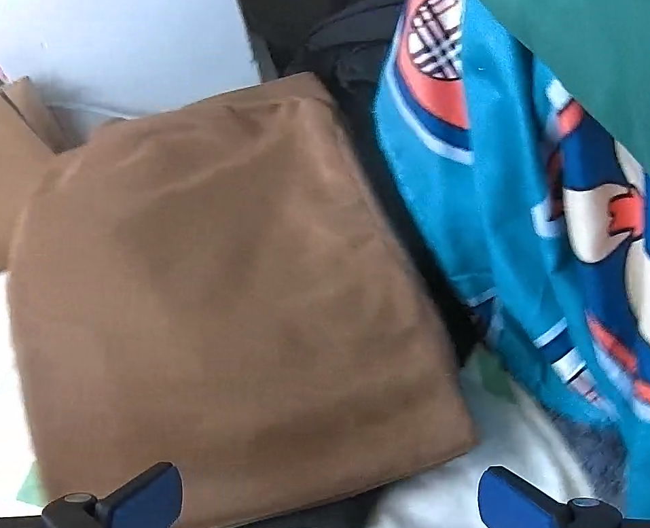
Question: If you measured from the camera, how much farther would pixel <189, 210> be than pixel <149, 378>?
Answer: 2 in

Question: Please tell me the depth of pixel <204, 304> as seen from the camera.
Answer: 11 in

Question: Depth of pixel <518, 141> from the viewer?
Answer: 8 in

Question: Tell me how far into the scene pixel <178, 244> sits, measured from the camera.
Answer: 12 in

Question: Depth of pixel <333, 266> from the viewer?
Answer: 11 in

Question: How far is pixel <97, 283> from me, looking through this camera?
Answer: 11 in

